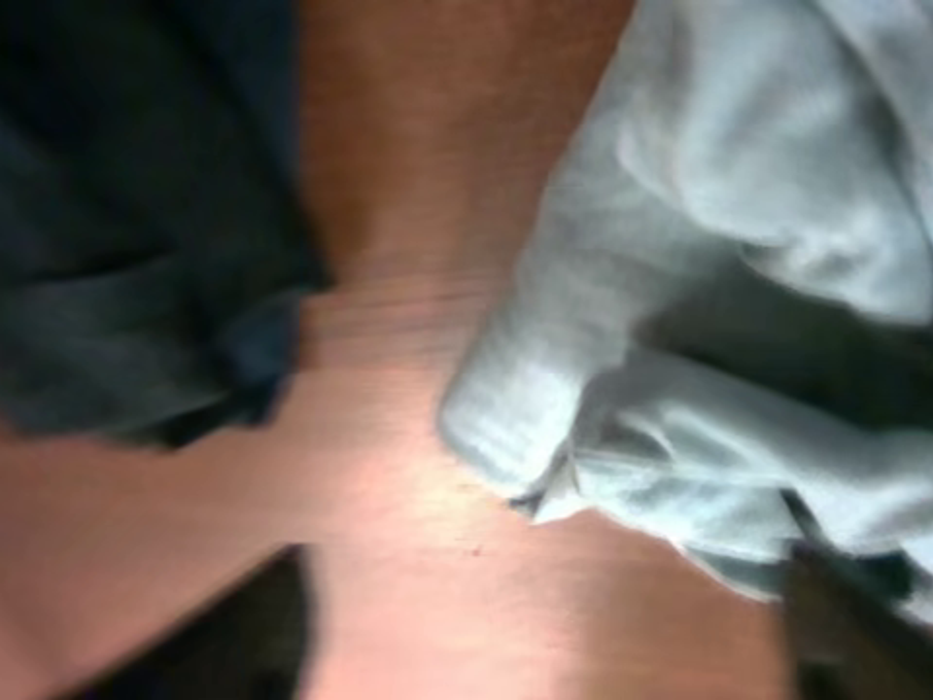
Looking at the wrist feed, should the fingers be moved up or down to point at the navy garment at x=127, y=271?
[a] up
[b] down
a
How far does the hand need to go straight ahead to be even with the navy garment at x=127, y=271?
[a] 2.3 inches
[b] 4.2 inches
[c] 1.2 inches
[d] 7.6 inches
b
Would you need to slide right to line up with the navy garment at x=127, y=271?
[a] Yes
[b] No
b
